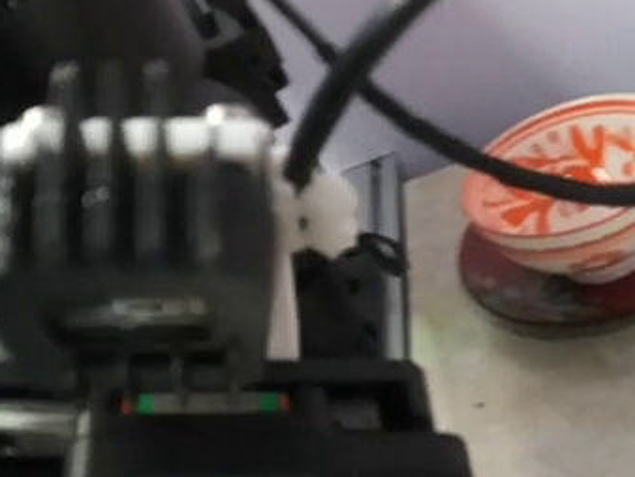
Say the depth of the point at (579,363).

~17.4 in

If I drew a straight line from the point at (425,226) to the point at (585,29), how long would it be?

~7.1 in

Let me know the depth of the point at (451,194).

~24.2 in

What is the direct line distance between the point at (128,42) and the point at (408,307)?

~14.0 in

From the camera, how far is the point at (585,29)?

~25.0 in

